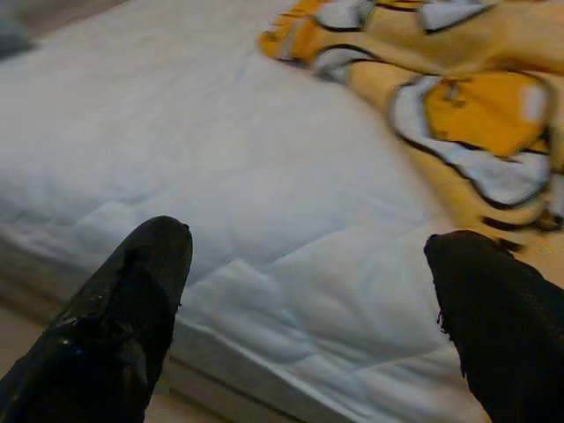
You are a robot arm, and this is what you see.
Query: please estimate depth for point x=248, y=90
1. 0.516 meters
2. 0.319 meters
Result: 1
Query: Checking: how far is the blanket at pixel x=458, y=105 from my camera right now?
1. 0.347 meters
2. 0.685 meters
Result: 1
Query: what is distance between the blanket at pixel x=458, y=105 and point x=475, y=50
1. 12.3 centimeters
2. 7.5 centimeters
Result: 2
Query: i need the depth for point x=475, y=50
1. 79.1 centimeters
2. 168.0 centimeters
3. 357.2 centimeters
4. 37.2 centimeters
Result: 4
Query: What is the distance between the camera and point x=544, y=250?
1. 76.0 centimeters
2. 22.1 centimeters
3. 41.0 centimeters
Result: 2
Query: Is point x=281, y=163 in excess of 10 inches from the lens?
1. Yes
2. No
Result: 1
